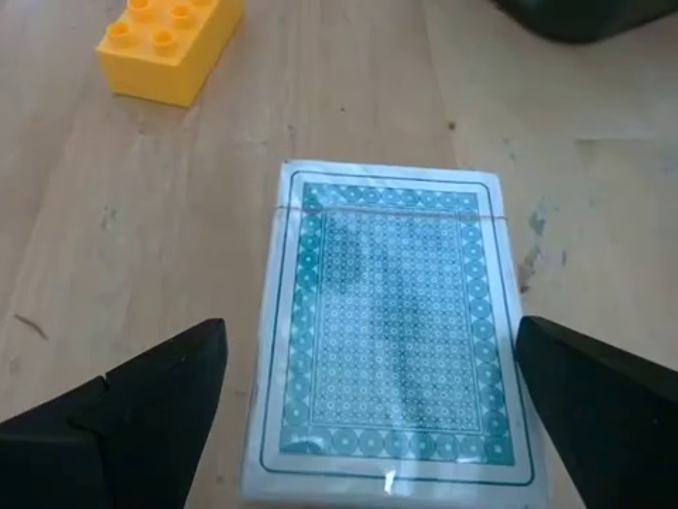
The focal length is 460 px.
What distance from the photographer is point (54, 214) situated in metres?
0.146

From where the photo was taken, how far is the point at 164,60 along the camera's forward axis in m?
0.157

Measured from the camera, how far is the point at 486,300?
0.386 ft

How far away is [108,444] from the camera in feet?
0.194

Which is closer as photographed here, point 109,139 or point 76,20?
point 109,139

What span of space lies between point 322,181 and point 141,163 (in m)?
0.069

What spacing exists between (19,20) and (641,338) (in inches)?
10.48

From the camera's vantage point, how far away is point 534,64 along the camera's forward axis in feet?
0.648

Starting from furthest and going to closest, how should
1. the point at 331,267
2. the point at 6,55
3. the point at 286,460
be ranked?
1. the point at 6,55
2. the point at 331,267
3. the point at 286,460

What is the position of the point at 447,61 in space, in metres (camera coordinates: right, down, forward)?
(0.045, -0.081, 0.195)

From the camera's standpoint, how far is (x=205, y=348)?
3.56 inches

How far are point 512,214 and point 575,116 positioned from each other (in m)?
0.060

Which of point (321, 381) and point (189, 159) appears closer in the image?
point (321, 381)

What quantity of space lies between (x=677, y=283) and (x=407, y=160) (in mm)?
94

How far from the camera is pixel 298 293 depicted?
0.116 m

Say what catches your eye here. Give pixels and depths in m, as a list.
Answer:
- yellow brick (171, 50): 0.158 m

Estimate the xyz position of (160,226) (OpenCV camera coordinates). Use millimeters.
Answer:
(-57, -9, 146)

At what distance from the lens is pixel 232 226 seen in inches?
5.80
